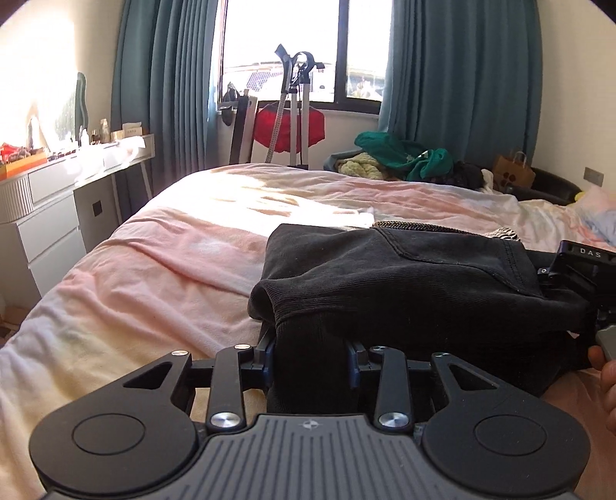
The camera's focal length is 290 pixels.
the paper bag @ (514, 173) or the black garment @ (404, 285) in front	The black garment
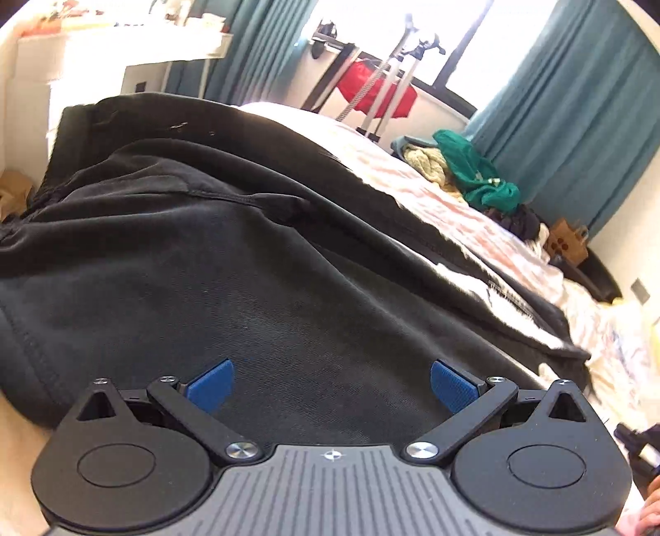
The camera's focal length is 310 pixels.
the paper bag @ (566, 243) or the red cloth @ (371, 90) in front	The red cloth
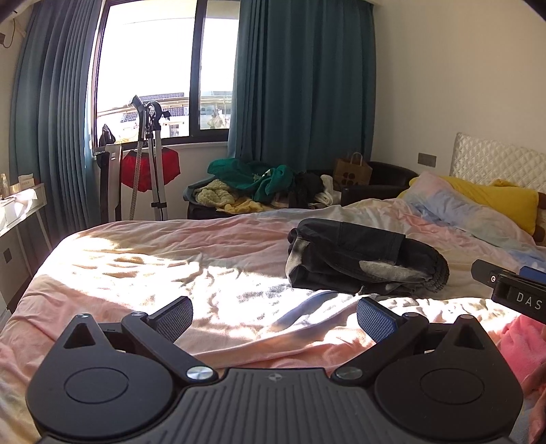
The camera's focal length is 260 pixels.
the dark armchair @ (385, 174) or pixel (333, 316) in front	Pixel (333, 316)
